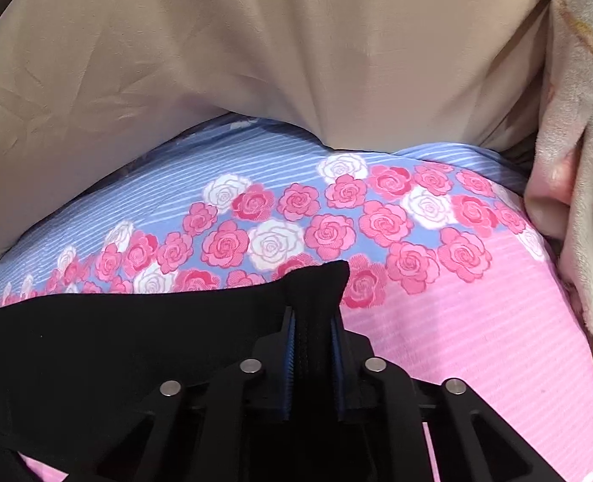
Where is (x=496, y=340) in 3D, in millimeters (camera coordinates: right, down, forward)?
(98, 49, 96)

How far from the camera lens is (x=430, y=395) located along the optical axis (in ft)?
0.210

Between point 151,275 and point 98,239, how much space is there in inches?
3.26

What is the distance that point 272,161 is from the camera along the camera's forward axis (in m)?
0.196

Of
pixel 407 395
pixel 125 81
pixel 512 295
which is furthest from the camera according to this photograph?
pixel 125 81

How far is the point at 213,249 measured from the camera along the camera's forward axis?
156 millimetres

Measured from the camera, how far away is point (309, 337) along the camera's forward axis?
108mm

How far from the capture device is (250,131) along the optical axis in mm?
222

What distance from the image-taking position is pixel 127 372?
4.36 inches

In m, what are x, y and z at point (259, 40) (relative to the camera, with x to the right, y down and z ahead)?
(-0.028, -0.138, 0.143)

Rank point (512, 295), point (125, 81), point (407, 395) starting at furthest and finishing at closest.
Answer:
point (125, 81)
point (512, 295)
point (407, 395)

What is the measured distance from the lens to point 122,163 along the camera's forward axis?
8.62 inches

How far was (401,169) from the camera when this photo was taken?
0.573ft

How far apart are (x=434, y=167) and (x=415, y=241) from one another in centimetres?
7.3

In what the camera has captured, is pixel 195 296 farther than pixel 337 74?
No

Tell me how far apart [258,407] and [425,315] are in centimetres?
9.0

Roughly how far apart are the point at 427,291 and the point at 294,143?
0.152 meters

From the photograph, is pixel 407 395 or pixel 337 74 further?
pixel 337 74

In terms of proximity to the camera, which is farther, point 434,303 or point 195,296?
point 195,296

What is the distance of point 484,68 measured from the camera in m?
0.145

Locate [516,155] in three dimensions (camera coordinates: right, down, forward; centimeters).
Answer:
(20.4, -8.4, 17.4)

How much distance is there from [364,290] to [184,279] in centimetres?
10.2

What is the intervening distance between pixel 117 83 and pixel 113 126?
0.047 m
